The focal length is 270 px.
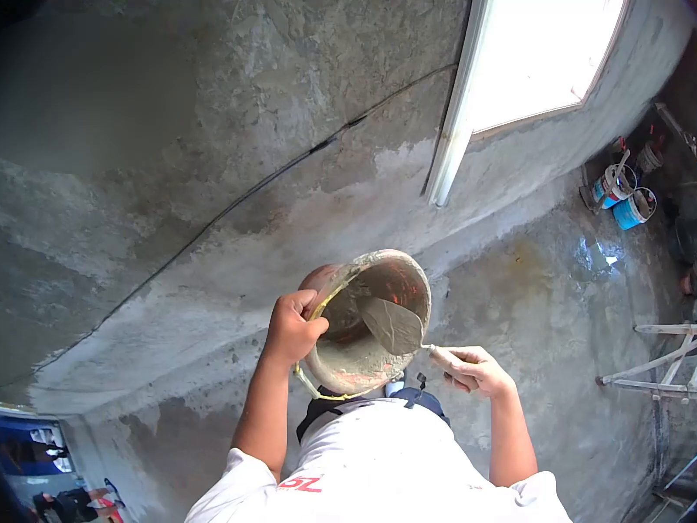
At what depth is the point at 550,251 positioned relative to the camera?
4.597 feet

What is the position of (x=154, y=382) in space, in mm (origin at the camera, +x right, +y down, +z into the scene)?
(-1396, 849, 1393)

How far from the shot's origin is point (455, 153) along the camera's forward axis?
595 mm

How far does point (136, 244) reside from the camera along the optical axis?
17.44 inches

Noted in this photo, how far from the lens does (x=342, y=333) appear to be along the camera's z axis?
64.5 cm

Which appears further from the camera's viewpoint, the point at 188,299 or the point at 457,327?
the point at 457,327

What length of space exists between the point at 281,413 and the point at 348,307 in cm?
33.8

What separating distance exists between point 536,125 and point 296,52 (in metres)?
0.871

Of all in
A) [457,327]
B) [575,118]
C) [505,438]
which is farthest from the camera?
[457,327]

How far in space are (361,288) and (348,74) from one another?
18.89 inches

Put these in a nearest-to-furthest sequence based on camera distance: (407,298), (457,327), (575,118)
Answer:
1. (407,298)
2. (575,118)
3. (457,327)

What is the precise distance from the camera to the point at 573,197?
1.408 meters

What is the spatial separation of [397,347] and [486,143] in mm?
672

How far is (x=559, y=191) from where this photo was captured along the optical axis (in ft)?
4.678

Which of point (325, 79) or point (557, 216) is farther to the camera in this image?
point (557, 216)

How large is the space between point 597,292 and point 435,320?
1202mm

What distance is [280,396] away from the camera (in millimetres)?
373

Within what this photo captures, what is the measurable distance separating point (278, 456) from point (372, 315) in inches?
12.89

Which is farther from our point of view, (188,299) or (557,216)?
(557,216)

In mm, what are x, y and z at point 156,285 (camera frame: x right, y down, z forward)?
(-521, 62, 587)

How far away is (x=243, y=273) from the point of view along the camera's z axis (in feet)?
2.573

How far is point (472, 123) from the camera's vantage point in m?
0.510

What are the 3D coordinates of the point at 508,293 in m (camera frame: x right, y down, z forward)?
(0.938, 0.187, 1.373)
